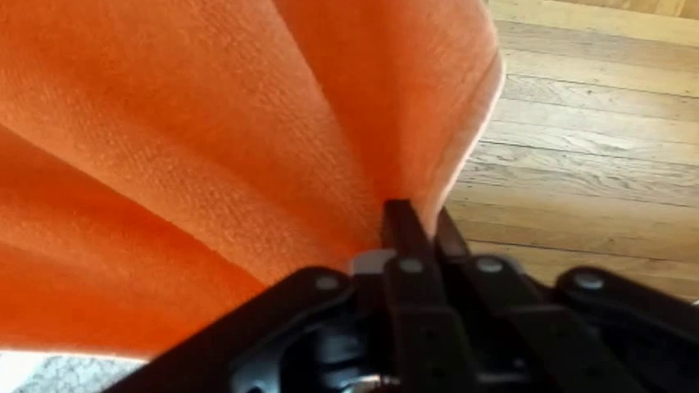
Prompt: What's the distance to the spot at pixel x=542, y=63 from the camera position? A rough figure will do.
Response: roughly 49 inches

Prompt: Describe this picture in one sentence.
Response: A black gripper is at the edge of a bright orange, soft-looking cloth, with a wooden surface of light planks on the right and a bit of speckled grey surface at the lower left.

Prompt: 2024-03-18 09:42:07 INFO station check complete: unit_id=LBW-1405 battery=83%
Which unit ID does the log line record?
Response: LBW-1405

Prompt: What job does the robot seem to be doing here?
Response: It seems to be gripping or handling a piece of fabric by its edge.

